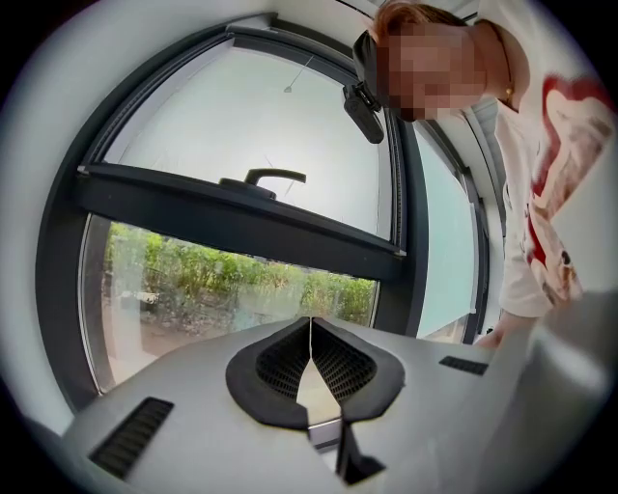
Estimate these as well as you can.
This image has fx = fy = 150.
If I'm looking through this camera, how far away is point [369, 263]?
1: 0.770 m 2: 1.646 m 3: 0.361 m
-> 3
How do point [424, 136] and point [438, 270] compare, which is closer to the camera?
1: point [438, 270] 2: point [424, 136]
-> 1
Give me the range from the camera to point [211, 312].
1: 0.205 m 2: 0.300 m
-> 2
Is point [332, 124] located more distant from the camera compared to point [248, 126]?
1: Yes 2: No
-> 1
